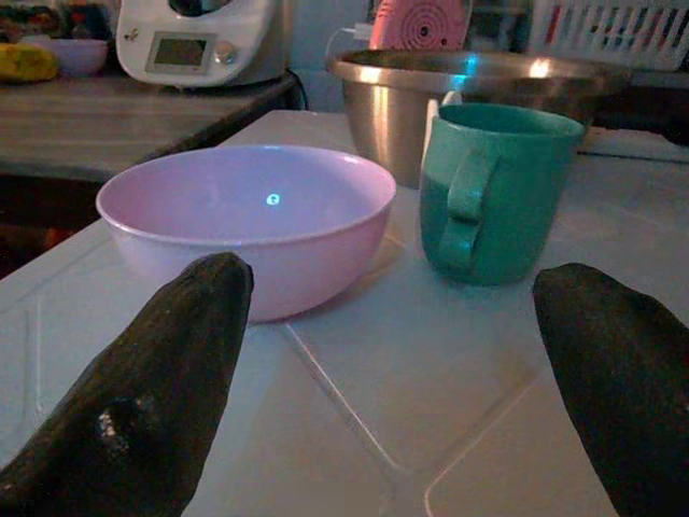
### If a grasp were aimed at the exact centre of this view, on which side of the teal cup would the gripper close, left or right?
Left.

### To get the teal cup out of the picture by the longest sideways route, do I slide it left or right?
Left.

